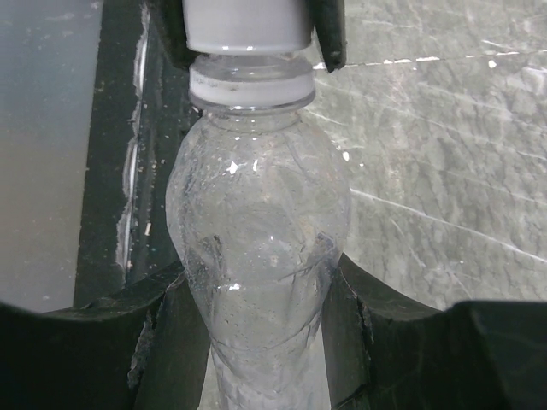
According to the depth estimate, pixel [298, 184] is 8.6 cm from the camera.
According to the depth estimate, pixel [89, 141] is 33.4 cm from the camera.
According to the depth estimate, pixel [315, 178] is 9.0 cm from the camera.
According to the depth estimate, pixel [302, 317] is 9.8 cm from the camera.
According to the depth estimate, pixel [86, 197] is 32.5 cm from the camera.
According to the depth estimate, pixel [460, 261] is 25.9 cm from the camera.
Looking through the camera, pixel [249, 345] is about 9.9 cm away.
